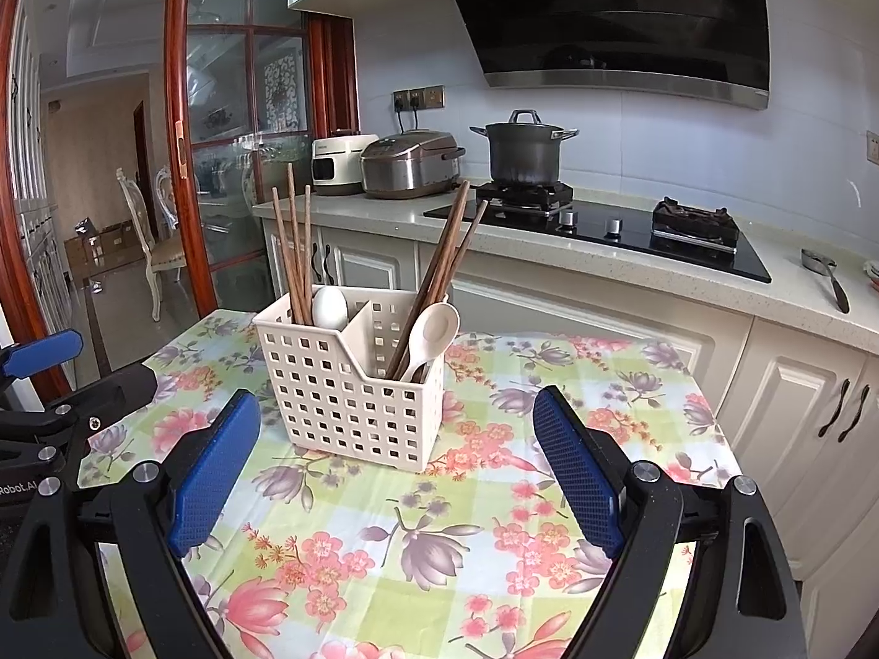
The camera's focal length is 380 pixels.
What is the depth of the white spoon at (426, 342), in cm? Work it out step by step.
True span ≈ 3.1 cm
Opposite edges: (410, 333), (443, 352)
Span in the image = sqrt((443 - 410)^2 + (352 - 333)^2) = 38 px
Distance from the camera = focal length * true span / span in the image = 380 * 3.1 / 38 = 31.0 cm
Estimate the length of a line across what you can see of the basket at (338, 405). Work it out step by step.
True span ≈ 16.2 cm
Opposite edges: (344, 456), (350, 287)
Span in the image = sqrt((350 - 344)^2 + (456 - 287)^2) = 169 px
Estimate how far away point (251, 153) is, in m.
1.475
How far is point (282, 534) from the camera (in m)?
0.263
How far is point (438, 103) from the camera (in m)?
1.359
